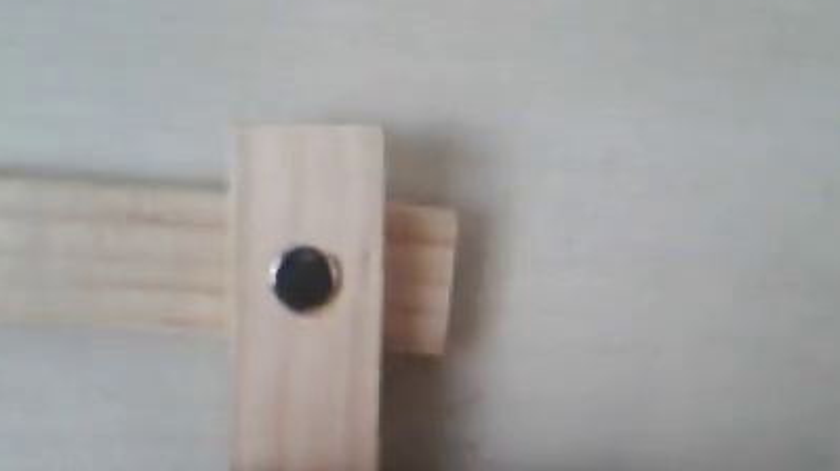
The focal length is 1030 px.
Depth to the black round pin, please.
Approx. 11.2 cm.
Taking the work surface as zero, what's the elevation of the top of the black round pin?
Approx. 2.1 cm.
